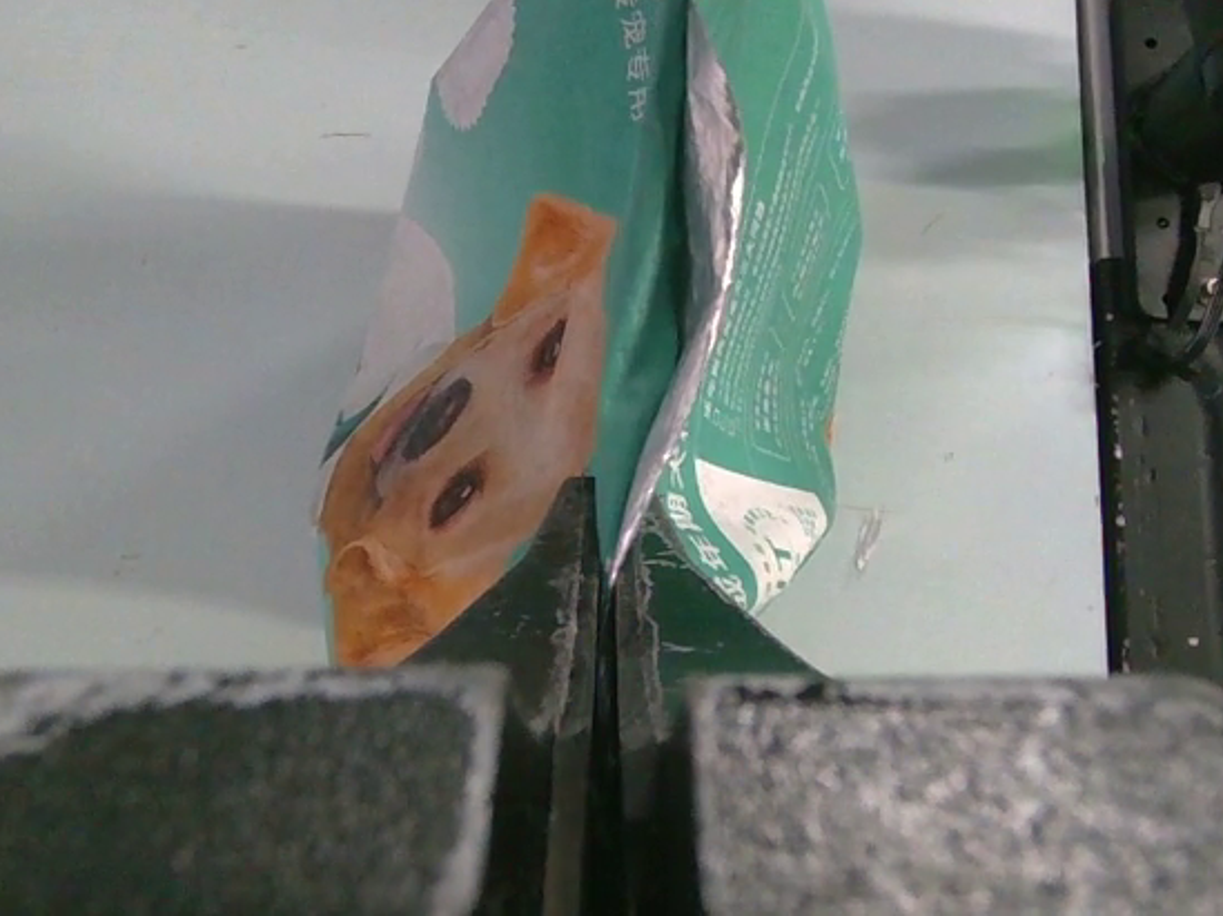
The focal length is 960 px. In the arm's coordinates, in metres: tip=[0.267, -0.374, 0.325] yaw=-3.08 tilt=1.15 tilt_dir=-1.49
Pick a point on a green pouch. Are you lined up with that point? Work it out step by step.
Green pouch: at (524, 346)
Going straight down, the gripper lands at: (610, 497)
Gap right in the picture ≈ -0.019 m
Gap up in the picture ≈ 0.035 m
Picture right, in the arm's axes = (cos(yaw), sin(yaw)) = (cos(-3.08), sin(-3.08)) = (-0.998, -0.062)
Picture up, in the arm's axes = (-sin(yaw), cos(yaw)) = (0.062, -0.998)
Move = gap right × picture right + gap up × picture up = -0.019 × (-0.998, -0.062) + 0.035 × (0.062, -0.998) = (0.021, -0.034) m
New position = tip + move = (0.267, -0.374) + (0.021, -0.034) = (0.288, -0.408) m
Distance to move = √(0.021² + (-0.034)²) = 0.040 m
Lined up (within 0.02 m)? 0.040 ≥ 0.02, so no
